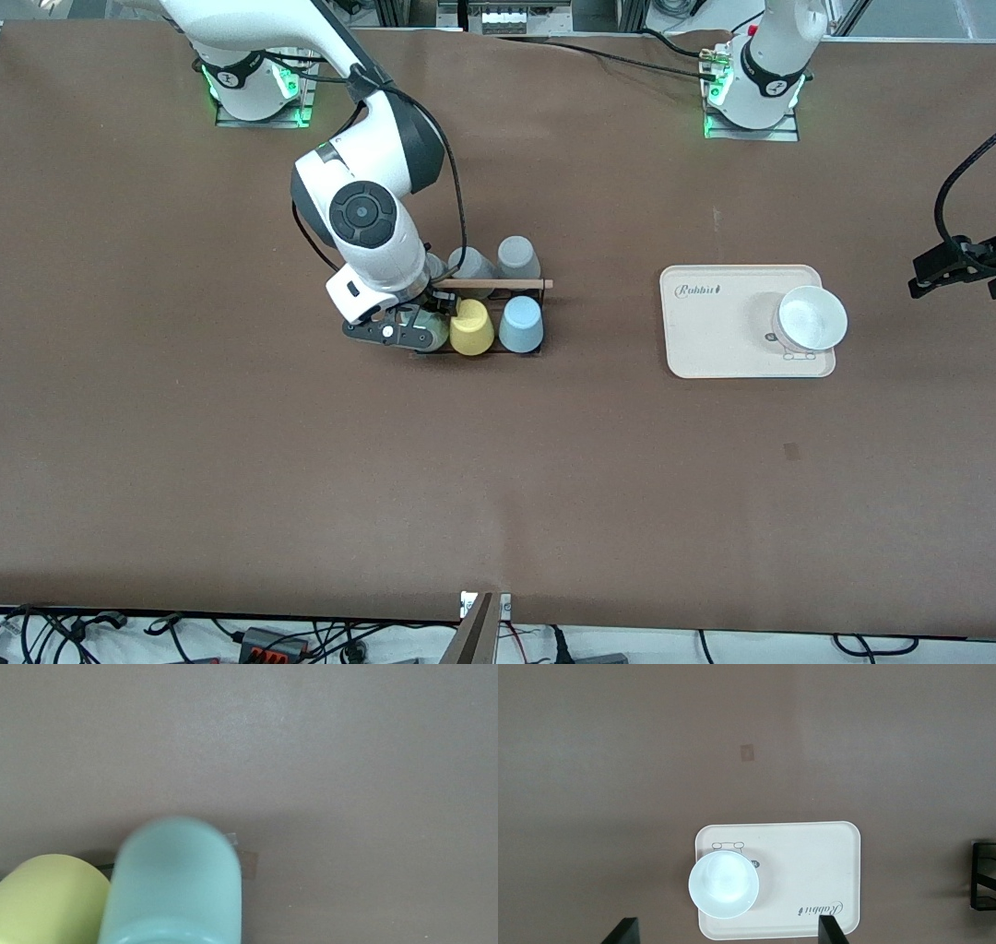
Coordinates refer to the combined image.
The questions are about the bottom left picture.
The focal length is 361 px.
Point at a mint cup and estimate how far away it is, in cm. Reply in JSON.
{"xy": [172, 923], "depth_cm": 13.5}
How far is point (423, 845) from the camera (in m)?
0.289
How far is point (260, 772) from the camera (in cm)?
28.0
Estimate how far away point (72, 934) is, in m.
0.170
